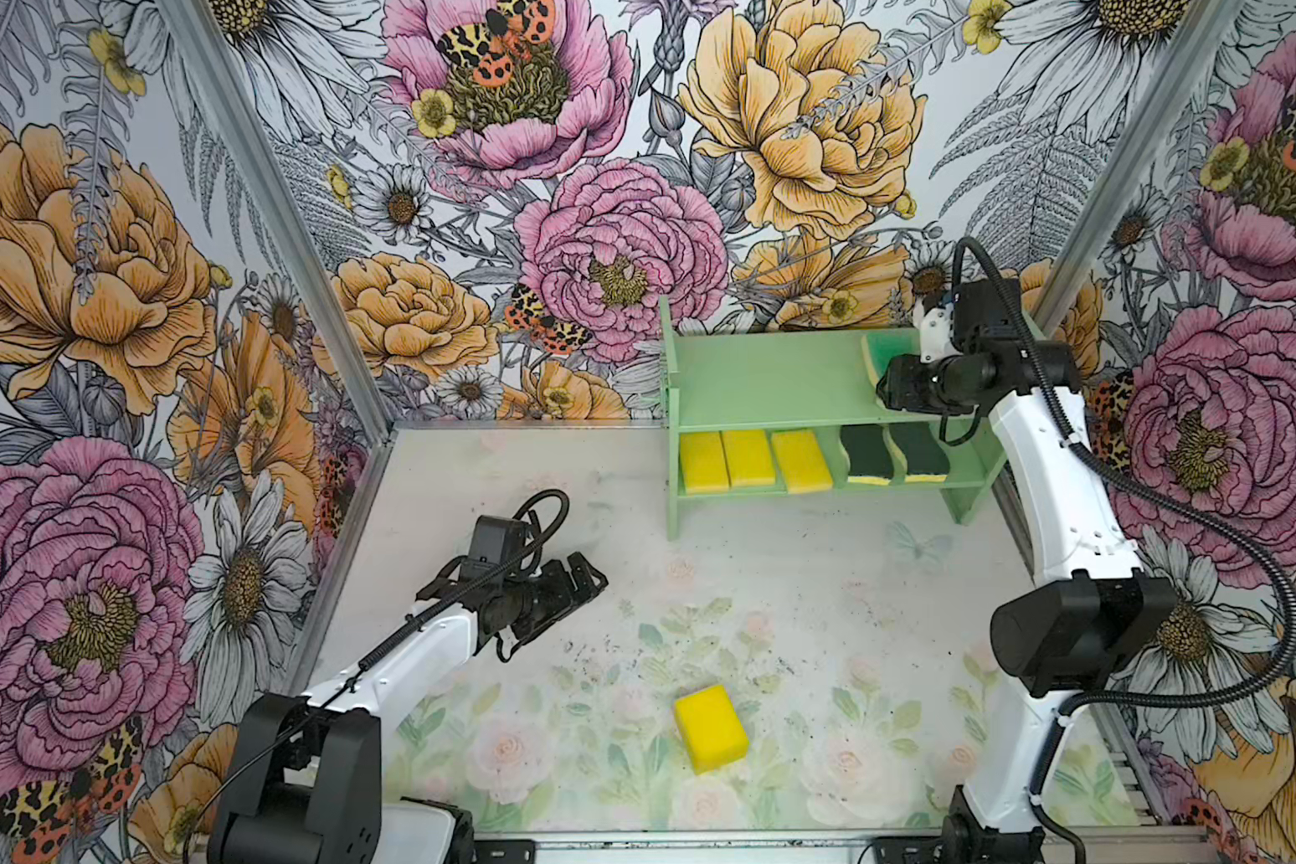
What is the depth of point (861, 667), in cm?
92.5
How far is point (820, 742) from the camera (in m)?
0.861
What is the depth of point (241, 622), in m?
0.862
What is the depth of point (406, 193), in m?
0.945
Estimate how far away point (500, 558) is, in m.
0.711
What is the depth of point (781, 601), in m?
0.999
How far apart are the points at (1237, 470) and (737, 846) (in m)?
0.744
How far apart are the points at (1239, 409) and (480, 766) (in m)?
1.024
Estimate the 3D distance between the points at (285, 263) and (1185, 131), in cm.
126.4
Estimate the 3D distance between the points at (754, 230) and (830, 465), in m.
0.384
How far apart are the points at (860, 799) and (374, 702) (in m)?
0.631
